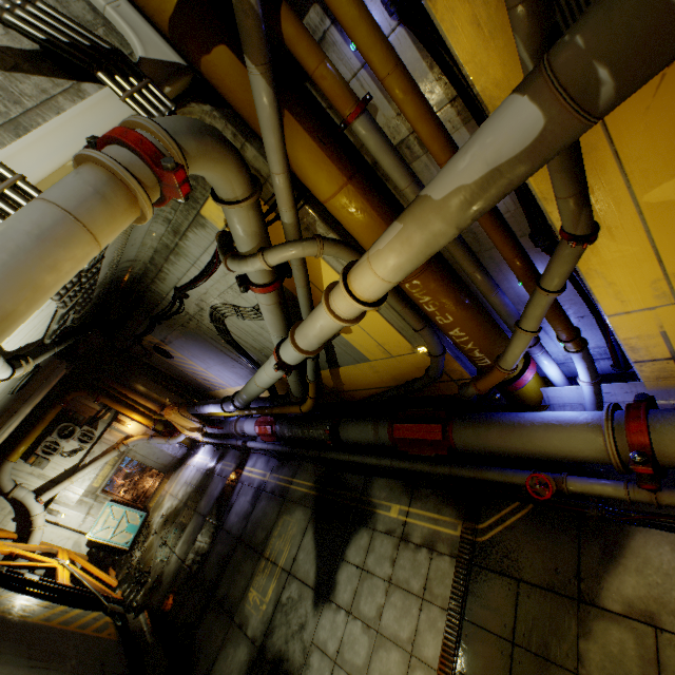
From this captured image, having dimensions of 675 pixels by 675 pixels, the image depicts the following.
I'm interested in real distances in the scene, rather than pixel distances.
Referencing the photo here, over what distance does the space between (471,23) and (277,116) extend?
1.89m

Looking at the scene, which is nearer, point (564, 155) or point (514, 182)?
point (514, 182)

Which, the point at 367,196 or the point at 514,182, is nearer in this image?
the point at 514,182

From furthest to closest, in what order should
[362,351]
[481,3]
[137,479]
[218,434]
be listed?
[137,479] > [218,434] > [362,351] > [481,3]

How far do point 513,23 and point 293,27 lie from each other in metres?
1.99

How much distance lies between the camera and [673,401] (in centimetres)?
486

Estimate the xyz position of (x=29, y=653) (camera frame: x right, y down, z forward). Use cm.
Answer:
(-717, 734, 784)

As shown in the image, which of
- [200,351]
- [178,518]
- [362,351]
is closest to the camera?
[362,351]

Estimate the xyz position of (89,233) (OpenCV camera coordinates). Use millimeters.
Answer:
(-1824, -763, 2479)

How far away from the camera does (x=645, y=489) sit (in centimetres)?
427

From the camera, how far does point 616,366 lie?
543 cm

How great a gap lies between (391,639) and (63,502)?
17.0 metres

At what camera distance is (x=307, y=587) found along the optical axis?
754 cm

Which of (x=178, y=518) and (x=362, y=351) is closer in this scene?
(x=362, y=351)

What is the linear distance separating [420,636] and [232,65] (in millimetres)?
8120

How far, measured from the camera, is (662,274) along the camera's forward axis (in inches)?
143

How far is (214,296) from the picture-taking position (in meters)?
7.94

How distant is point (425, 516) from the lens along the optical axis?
6.59 m

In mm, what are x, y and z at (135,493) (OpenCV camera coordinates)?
(-12259, 9442, 20484)

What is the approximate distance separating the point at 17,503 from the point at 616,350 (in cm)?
2203

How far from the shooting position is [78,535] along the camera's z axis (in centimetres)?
1597

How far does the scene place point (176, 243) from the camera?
671 centimetres

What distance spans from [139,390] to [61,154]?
17.6 m
